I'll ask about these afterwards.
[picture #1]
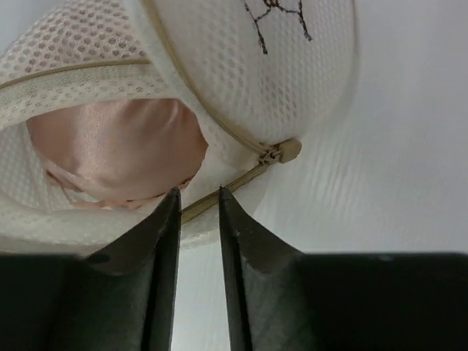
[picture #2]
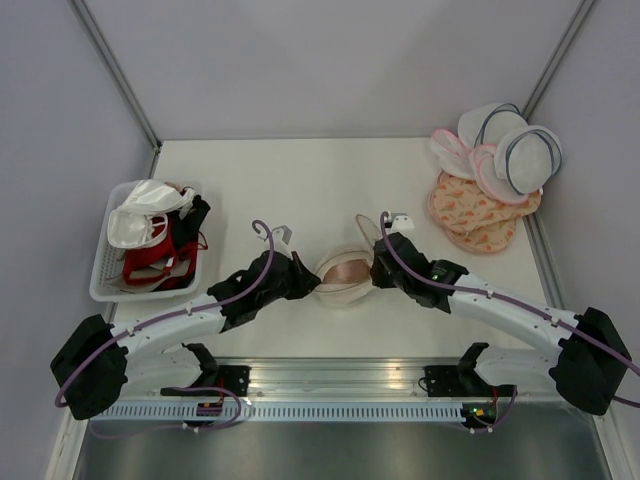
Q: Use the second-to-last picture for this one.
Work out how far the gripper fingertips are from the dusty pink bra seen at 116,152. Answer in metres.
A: 0.052 metres
